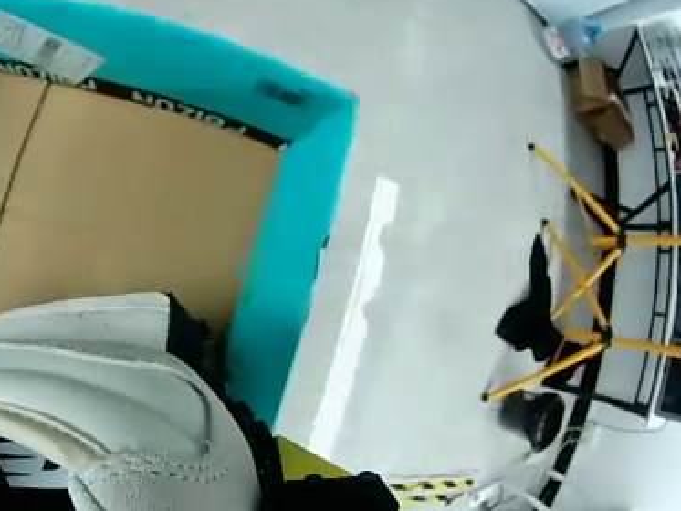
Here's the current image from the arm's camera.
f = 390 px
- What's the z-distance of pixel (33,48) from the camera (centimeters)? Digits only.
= 21.0
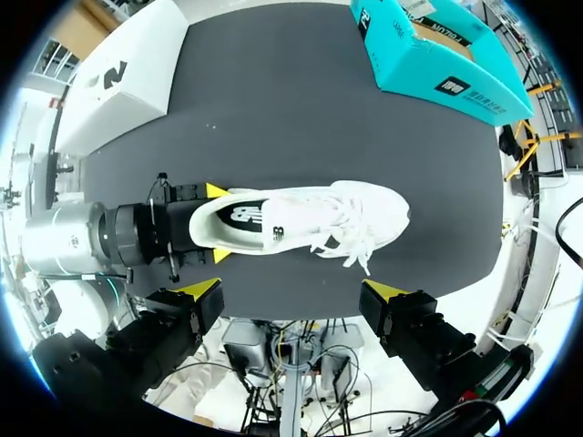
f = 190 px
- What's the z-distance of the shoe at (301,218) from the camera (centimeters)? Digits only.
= 20.1
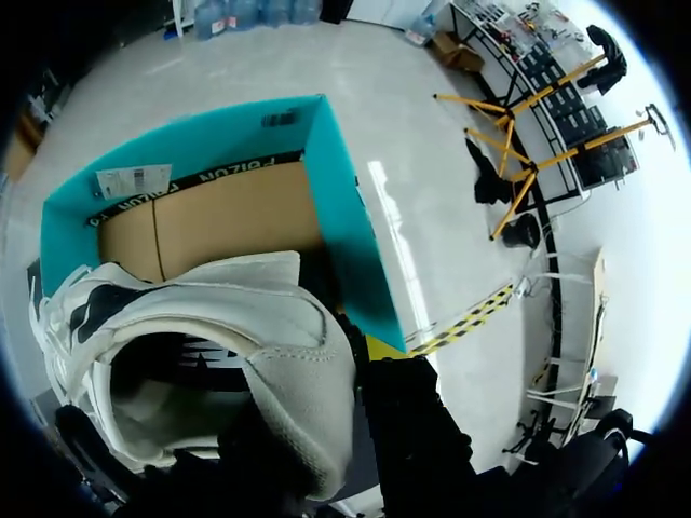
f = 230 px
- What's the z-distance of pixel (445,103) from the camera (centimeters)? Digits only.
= 157.0
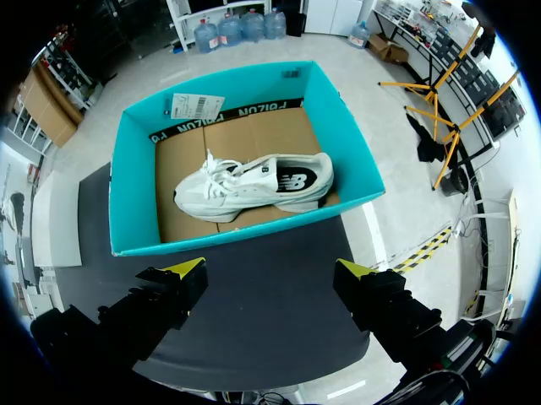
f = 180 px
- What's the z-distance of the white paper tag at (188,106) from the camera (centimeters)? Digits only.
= 31.0
